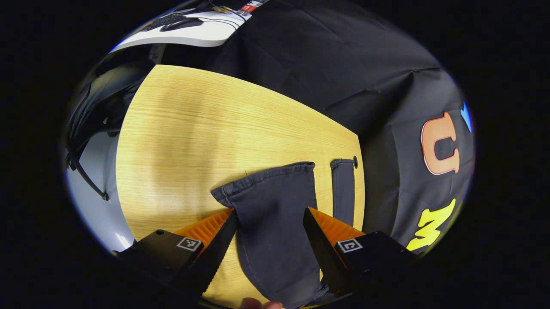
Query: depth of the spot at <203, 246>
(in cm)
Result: 6.4
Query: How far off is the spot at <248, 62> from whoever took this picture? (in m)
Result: 0.503
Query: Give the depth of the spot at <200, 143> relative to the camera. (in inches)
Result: 4.9
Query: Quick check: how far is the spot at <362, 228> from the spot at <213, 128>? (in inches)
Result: 29.9
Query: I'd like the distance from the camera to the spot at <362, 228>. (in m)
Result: 0.498
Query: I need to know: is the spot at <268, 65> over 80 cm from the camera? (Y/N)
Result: N
